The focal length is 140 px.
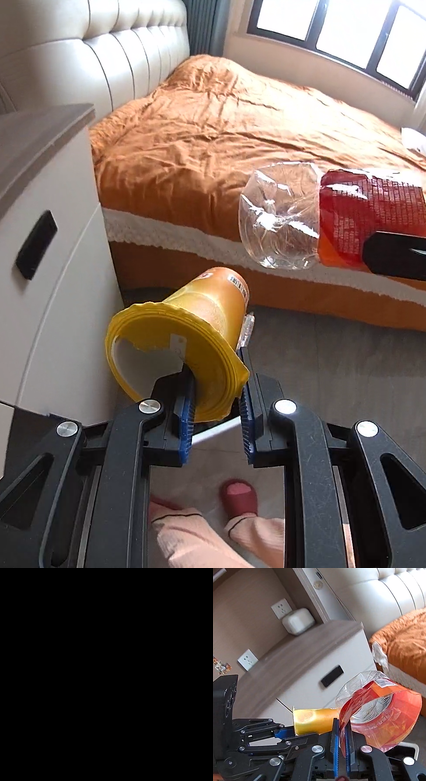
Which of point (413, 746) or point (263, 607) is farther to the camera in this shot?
point (263, 607)

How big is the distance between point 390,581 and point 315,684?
764mm

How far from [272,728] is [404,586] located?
1010 mm

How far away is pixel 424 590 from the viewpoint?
0.671 meters

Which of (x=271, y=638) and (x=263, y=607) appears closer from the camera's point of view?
(x=263, y=607)

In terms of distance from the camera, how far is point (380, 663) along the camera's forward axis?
639 millimetres

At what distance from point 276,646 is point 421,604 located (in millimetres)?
1041

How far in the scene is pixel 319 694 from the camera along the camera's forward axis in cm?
41.0

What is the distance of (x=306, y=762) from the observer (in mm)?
63

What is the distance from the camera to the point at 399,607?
2.093 feet

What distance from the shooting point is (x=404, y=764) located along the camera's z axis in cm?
4.9

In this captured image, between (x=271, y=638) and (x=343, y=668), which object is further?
(x=271, y=638)

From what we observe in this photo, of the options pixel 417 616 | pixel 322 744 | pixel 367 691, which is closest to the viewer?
pixel 322 744

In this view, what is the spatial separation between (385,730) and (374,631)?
65.8cm

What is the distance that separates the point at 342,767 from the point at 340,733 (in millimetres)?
908

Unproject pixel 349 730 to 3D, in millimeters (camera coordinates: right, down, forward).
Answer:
(22, 43, 95)

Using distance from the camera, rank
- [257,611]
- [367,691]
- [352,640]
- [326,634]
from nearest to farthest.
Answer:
[367,691] < [352,640] < [326,634] < [257,611]

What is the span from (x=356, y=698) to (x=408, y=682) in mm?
598

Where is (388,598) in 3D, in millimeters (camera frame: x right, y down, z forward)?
(362, -447, 604)

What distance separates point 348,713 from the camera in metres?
0.106

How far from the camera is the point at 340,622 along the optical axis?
44.7 cm

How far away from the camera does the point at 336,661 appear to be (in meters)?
0.392

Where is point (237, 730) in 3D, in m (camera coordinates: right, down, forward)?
(-0.121, 0.072, 0.155)
